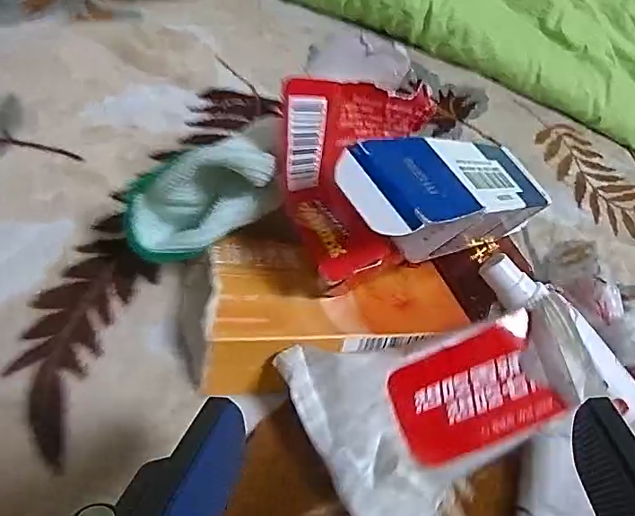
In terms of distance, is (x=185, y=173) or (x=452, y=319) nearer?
(x=185, y=173)

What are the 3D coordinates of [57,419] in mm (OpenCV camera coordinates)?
(-80, 47, 149)

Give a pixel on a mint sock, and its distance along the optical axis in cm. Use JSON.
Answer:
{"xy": [199, 197], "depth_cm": 17.9}

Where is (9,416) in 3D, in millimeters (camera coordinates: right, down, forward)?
(-94, 46, 142)

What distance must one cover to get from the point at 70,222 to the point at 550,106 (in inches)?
17.02

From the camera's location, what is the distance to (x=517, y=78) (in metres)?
0.452

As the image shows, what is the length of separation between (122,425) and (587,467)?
130 millimetres

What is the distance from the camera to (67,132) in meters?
0.222

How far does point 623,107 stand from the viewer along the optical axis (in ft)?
1.546

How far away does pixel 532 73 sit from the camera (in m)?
0.451

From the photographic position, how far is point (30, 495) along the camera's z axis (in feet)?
0.424

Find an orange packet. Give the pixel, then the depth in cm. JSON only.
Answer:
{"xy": [316, 319], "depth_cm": 18.5}

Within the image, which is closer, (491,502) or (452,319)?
(491,502)

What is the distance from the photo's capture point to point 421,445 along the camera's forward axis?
0.165 metres

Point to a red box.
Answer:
(325, 166)

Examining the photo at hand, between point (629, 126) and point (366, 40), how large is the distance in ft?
0.910

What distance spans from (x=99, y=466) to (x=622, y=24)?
2.149 feet

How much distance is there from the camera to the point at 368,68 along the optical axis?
39.2cm

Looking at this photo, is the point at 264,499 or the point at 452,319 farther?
the point at 452,319

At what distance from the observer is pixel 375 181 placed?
151 mm
